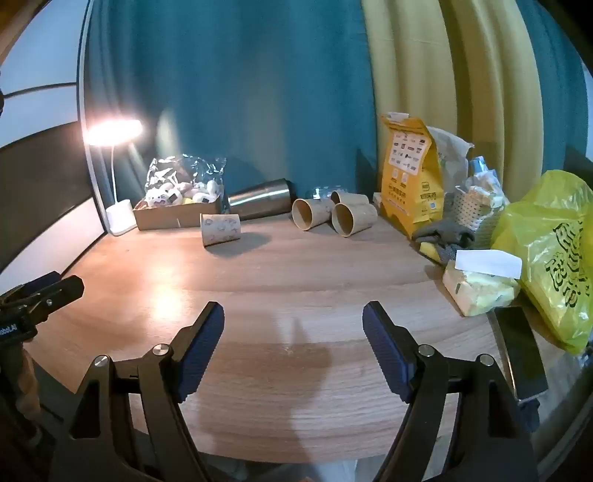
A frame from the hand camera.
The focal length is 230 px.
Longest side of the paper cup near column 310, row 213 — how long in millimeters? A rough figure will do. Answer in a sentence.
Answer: Taking its longest dimension, the paper cup near column 310, row 213 measures about 92 mm.
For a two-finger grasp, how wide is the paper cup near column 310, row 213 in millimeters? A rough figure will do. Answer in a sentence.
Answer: The paper cup near column 310, row 213 is approximately 61 mm in width.
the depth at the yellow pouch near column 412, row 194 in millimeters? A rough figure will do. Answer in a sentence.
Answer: Along the camera's viewing axis, the yellow pouch near column 412, row 194 is 414 mm out.
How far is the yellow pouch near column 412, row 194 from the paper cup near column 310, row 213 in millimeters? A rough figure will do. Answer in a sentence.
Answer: The real-world distance between the yellow pouch near column 412, row 194 and the paper cup near column 310, row 213 is approximately 237 mm.
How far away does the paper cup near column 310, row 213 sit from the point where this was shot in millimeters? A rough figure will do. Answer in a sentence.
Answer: The paper cup near column 310, row 213 has a depth from the camera of 532 mm.
